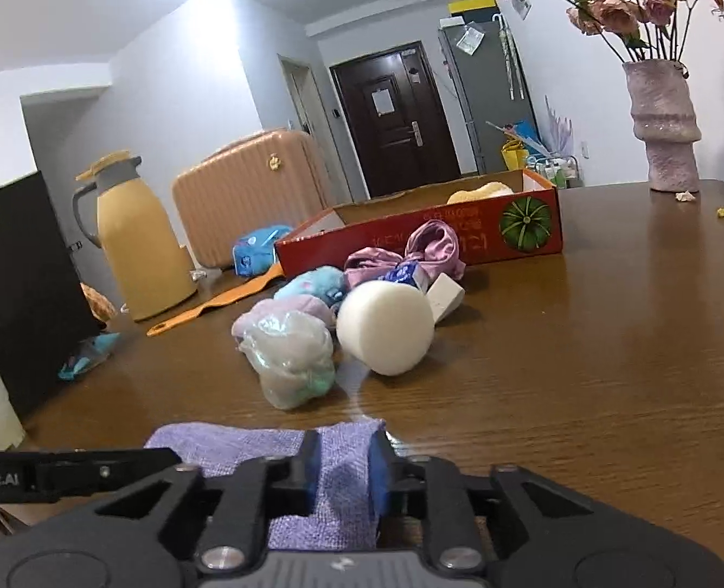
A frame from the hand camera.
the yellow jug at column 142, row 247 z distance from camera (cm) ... 62.6
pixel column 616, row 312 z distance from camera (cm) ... 25.4
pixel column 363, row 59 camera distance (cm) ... 430.5
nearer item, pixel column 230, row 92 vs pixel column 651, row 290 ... pixel column 651, row 290
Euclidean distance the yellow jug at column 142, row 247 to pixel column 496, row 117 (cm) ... 288.3
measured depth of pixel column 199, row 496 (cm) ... 7.6
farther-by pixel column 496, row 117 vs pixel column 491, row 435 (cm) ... 260.0
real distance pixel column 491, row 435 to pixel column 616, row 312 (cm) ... 15.3
